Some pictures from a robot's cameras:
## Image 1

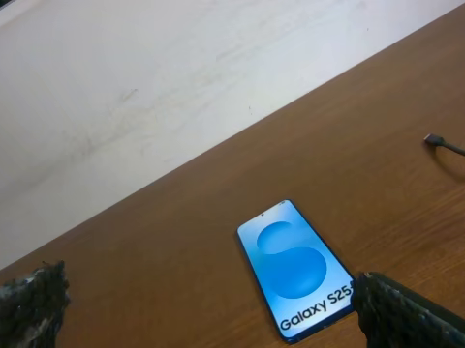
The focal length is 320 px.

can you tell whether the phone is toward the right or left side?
right
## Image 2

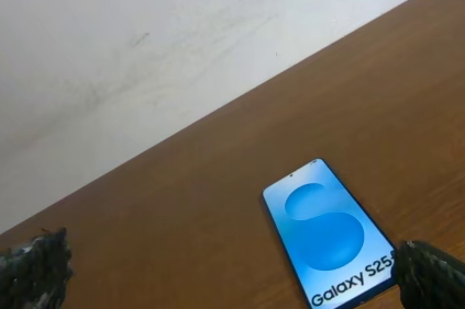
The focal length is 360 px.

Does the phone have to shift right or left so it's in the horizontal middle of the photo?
left
